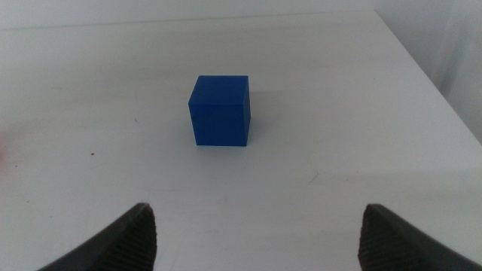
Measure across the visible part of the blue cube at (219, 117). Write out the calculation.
Physical size ≈ 6.9 cm
Opposite edges: (219, 76), (219, 145)
Size in the image = 145 − 76 = 69 px
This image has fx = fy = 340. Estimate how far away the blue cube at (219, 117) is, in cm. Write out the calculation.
Depth = focal length × physical size ÷ size in the image = 340 × 6.9 ÷ 69 = 34.0 cm
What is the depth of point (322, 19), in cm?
57.9
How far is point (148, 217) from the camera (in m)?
0.109
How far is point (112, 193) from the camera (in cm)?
29.7
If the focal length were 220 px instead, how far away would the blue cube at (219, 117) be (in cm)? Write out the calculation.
Depth = focal length × physical size ÷ size in the image = 220 × 6.9 ÷ 69 = 22.0 cm
